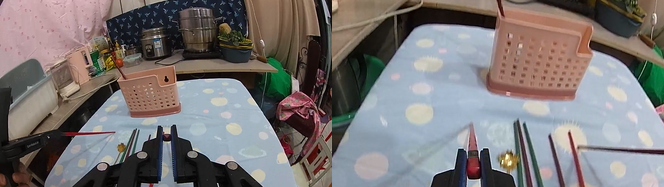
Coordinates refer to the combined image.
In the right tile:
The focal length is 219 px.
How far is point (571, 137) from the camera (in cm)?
34.0
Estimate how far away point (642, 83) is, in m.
0.844
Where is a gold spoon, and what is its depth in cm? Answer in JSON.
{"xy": [508, 160], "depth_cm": 29.4}
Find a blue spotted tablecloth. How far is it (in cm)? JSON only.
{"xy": [402, 144], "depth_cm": 29.9}
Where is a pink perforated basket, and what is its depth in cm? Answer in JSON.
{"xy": [538, 66], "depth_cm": 36.3}
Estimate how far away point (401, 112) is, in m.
0.344
